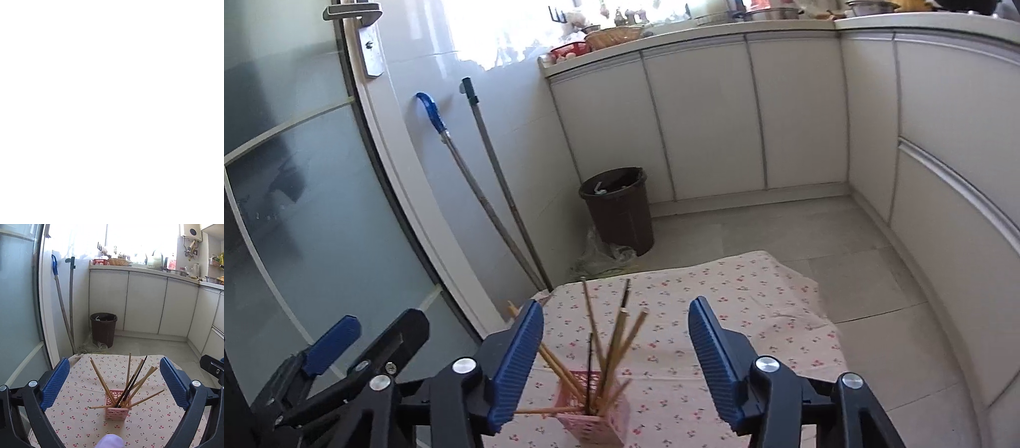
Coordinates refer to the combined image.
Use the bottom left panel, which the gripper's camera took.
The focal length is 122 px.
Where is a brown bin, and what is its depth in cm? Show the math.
Location: (103, 329)
Edges: (91, 327), (114, 331)
Span in pixels = √((114 - 91)² + (331 - 327)²) = 23 px
Physical span ≈ 21.6 cm
Distance from the camera = focal length × physical span / span in pixels = 122 × 21.6 / 23 = 114.6 cm
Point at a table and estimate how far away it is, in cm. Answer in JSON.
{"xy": [154, 424], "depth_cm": 29.5}
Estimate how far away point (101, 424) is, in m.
0.294
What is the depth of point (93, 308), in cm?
129.1
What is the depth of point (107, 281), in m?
1.164
